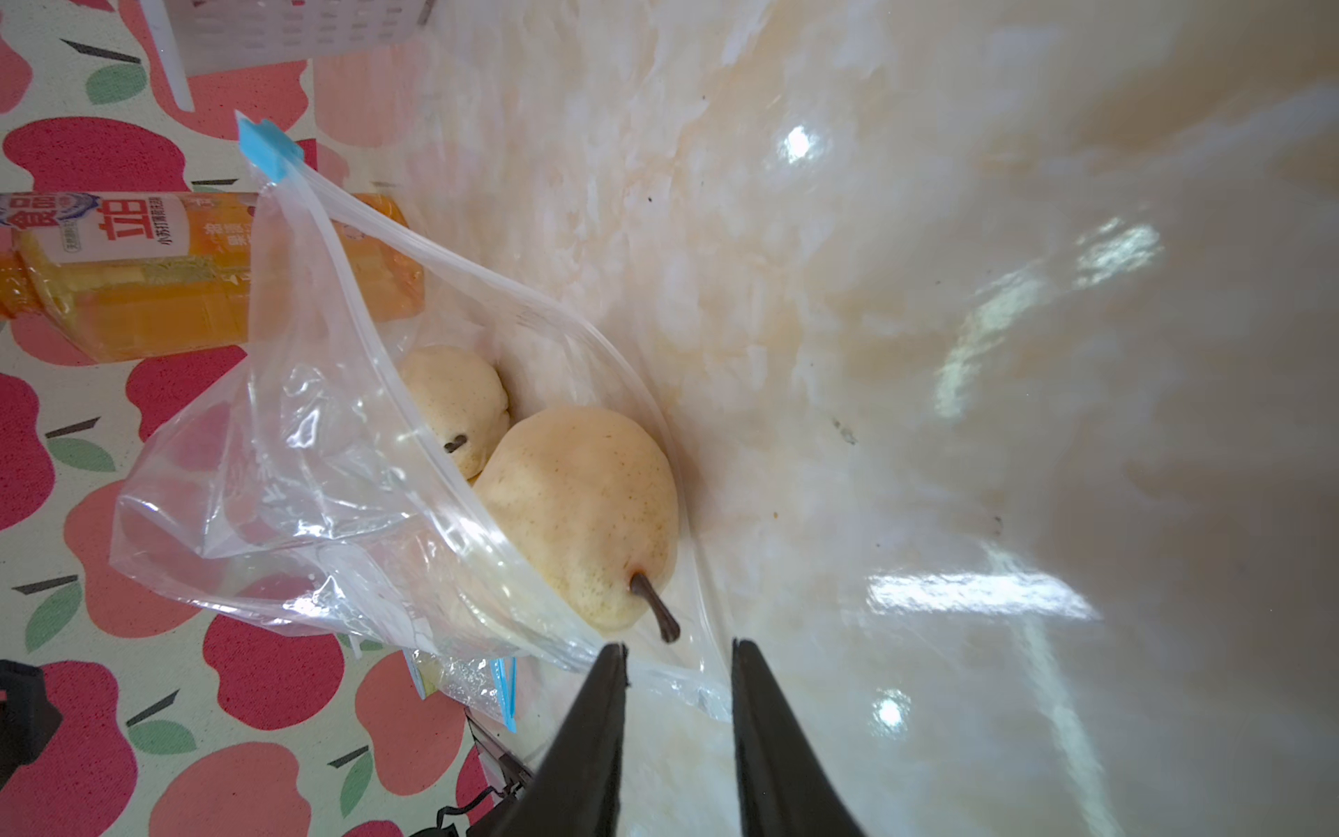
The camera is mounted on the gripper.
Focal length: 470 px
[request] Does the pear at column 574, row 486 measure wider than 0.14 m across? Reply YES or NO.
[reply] NO
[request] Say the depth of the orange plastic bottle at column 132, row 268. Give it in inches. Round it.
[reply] about 10 in
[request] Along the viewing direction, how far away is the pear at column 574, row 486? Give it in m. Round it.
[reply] about 0.13 m
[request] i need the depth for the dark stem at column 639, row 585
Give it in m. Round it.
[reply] about 0.12 m
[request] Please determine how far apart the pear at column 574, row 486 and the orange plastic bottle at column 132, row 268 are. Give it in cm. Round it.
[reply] about 32 cm
